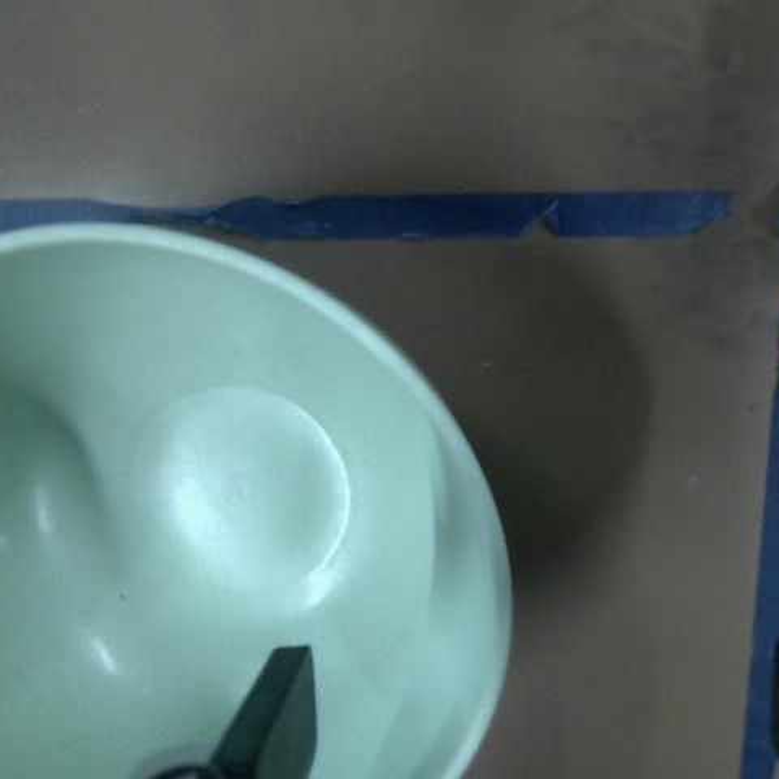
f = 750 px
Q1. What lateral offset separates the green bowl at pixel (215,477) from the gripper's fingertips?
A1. left 7.6 centimetres

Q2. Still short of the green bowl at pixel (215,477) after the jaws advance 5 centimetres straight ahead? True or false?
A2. false

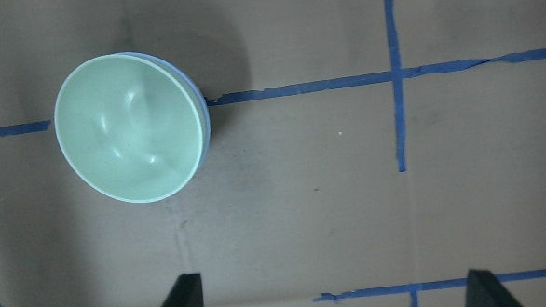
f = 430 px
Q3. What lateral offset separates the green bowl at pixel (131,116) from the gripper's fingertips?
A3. left 18.0 centimetres

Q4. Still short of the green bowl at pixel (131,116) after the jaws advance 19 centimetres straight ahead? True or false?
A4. true

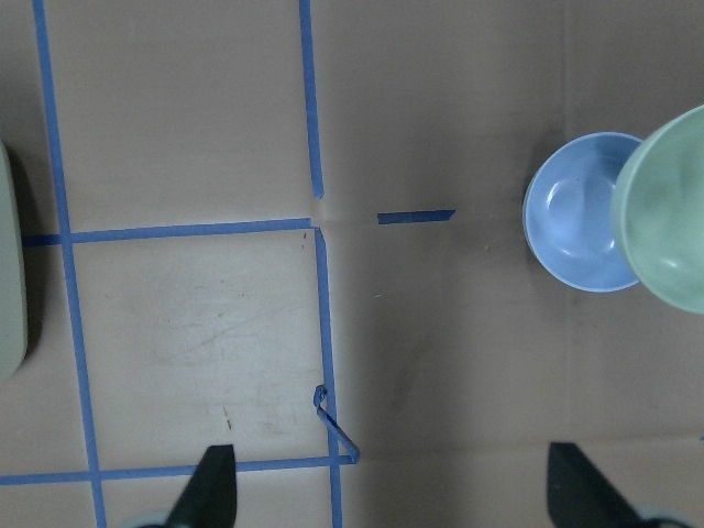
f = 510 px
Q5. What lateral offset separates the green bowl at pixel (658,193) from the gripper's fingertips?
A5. right 22.1 centimetres

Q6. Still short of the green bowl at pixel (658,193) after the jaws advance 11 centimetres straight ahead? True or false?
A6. true

